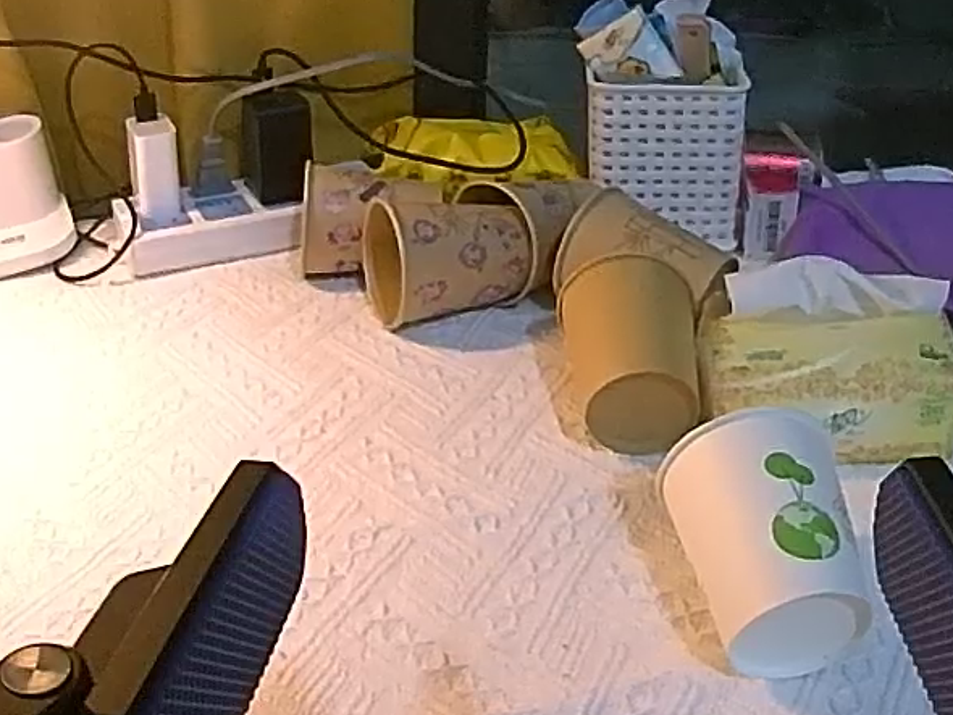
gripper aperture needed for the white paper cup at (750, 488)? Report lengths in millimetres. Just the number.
57

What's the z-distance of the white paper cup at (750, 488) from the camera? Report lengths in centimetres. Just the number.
33.4

